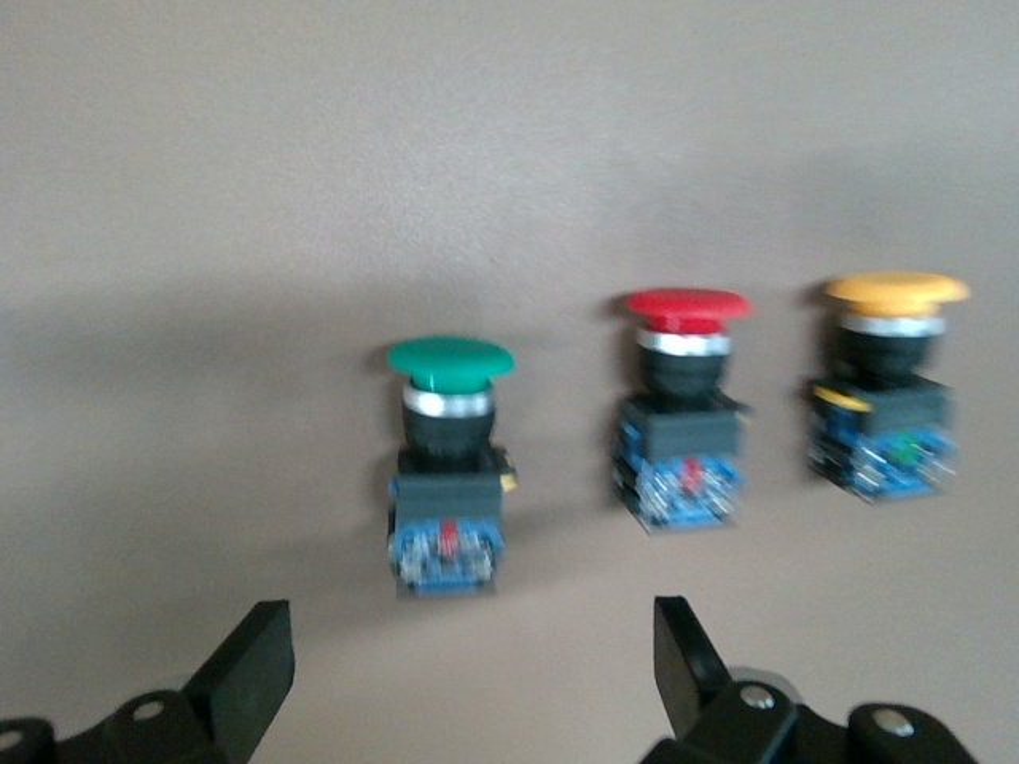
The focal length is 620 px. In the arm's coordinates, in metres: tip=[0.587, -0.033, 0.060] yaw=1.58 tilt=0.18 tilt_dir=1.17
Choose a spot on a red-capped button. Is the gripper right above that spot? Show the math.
Red-capped button: pixel (674, 311)
Going straight down, the gripper lands at: (462, 564)
Offset right in the picture ≈ 0.067 m
Offset up in the picture ≈ 0.075 m
Picture right, in the arm's axes = (cos(yaw), sin(yaw)) = (cos(1.58), sin(1.58)) = (-0.009, 1.000)
Picture up, in the arm's axes = (-sin(yaw), cos(yaw)) = (-1.000, -0.009)
Move = offset right · picture right + offset up · picture up = 0.067 · (-0.009, 1.000) + 0.075 · (-1.000, -0.009) = (-0.076, 0.066) m
Goal = tip + move = (0.587, -0.033) + (-0.076, 0.066) = (0.511, 0.033) m
Length of the move = √((-0.076)² + 0.066²) = 0.101 m
Lined up (within 0.02 m)? 0.101 ≥ 0.02, so no
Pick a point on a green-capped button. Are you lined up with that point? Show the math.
Green-capped button: pixel (440, 365)
Going straight down, the gripper lands at: (462, 564)
Offset right in the picture ≈ -0.004 m
Offset up in the picture ≈ 0.062 m
Picture right, in the arm's axes = (cos(yaw), sin(yaw)) = (cos(1.58), sin(1.58)) = (-0.009, 1.000)
Picture up, in the arm's axes = (-sin(yaw), cos(yaw)) = (-1.000, -0.009)
Move = offset right · picture right + offset up · picture up = -0.004 · (-0.009, 1.000) + 0.062 · (-1.000, -0.009) = (-0.062, -0.005) m
Goal = tip + move = (0.587, -0.033) + (-0.062, -0.005) = (0.525, -0.038) m
Length of the move = √((-0.062)² + (-0.005)²) = 0.062 m
Lined up (within 0.02 m)? 0.062 ≥ 0.02, so no
